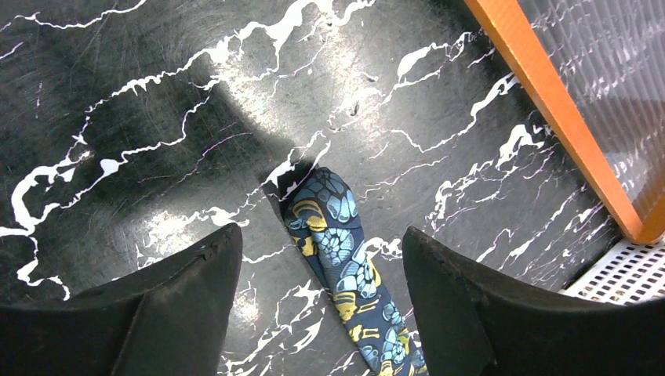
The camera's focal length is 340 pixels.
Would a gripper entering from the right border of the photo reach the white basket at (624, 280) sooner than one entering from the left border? yes
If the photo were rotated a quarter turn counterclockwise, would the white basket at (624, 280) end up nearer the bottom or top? top
